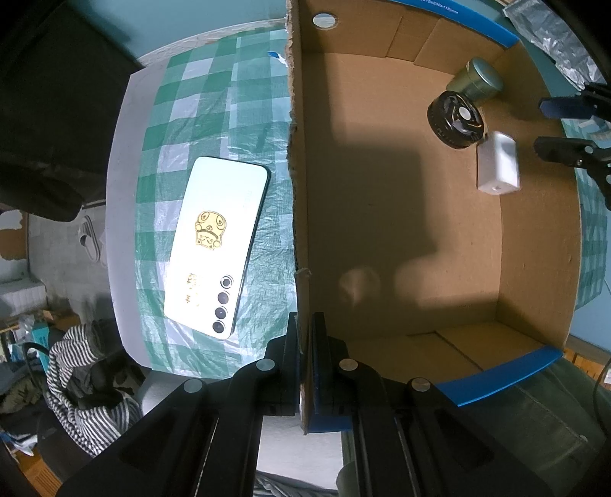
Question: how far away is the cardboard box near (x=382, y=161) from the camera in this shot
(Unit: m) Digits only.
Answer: 0.183

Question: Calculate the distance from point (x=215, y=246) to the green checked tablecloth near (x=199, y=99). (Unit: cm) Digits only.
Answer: 15.4

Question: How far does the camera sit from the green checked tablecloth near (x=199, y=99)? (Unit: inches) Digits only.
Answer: 7.2

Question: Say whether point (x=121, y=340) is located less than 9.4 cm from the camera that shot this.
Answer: No

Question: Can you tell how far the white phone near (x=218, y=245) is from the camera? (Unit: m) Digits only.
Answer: 0.191

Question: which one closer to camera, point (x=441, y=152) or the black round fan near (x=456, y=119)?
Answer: black round fan near (x=456, y=119)

